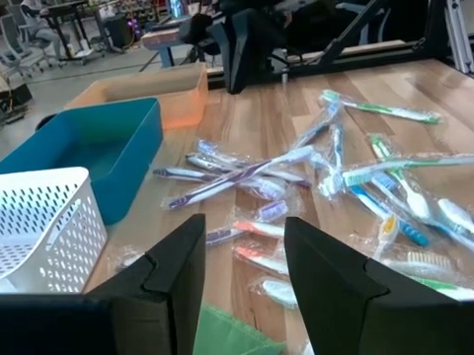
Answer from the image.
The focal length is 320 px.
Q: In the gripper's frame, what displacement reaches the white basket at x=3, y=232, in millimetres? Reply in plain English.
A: The fingertips will meet the white basket at x=3, y=232 after a gripper-frame move of 269 mm to the left, 134 mm down and 240 mm forward.
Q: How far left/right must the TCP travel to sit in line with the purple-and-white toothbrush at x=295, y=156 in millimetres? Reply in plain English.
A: To be in line with the purple-and-white toothbrush at x=295, y=156, the fingertips should slide 87 mm to the right.
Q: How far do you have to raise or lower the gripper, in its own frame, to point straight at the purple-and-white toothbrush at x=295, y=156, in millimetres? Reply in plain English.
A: The TCP, moving up or down in gripper coordinates to center on the purple-and-white toothbrush at x=295, y=156, needs to go 53 mm down.
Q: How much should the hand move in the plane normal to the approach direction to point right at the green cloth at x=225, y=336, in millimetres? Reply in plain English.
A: To center the green cloth at x=225, y=336 on the tool axis, the gripper moves 4 mm to the left and 140 mm down.
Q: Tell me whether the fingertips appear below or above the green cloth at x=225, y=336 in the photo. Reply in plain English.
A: In the photo, the fingertips are above the green cloth at x=225, y=336.
